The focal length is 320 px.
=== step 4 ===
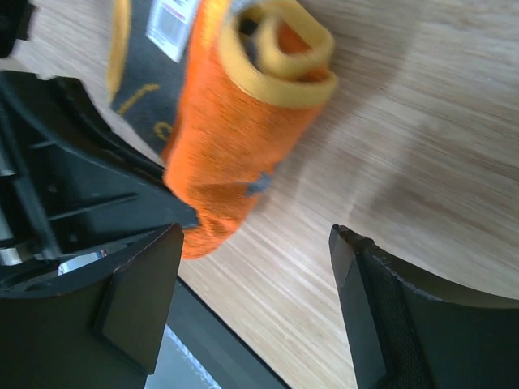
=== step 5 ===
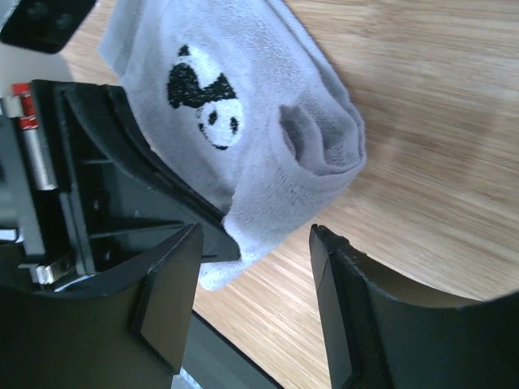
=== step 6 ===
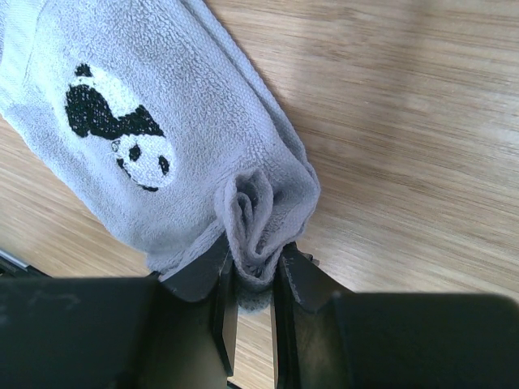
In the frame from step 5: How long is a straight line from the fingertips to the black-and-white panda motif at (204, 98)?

roughly 9.4 cm

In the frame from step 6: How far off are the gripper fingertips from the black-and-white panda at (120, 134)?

roughly 8.0 cm

